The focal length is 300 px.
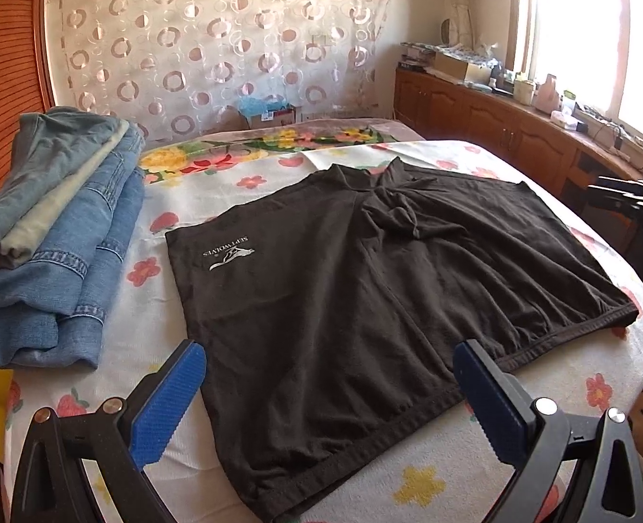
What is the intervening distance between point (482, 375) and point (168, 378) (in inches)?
3.90

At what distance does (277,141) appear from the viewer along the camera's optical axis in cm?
112.9

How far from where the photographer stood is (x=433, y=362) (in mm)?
158

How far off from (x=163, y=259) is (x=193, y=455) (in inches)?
6.72

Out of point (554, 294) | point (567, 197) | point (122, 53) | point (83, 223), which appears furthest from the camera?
point (122, 53)

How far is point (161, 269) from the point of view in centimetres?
22.8

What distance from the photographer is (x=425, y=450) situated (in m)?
0.13

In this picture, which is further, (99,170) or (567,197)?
(567,197)

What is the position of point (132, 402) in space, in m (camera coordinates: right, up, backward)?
(-0.055, -0.040, -0.065)

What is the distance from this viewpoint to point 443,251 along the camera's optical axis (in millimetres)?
231

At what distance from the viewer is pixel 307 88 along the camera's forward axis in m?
1.72

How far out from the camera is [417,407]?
0.14 metres

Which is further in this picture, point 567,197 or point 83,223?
point 567,197

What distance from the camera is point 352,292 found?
0.642ft

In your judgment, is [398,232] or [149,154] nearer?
[398,232]

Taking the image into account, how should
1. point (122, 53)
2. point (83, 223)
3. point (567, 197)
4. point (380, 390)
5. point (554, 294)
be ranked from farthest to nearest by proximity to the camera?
point (122, 53)
point (567, 197)
point (554, 294)
point (83, 223)
point (380, 390)

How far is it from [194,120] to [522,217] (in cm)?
190.0

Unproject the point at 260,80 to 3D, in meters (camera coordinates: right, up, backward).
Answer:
(-0.396, 1.155, -1.605)

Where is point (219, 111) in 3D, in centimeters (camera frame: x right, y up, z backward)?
(-66.0, 96.0, -164.2)

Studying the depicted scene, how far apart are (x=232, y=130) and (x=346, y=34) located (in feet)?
3.28

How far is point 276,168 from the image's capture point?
1.176 ft

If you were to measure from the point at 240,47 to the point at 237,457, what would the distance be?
1.97 metres

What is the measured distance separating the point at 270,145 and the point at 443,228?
3.295 feet
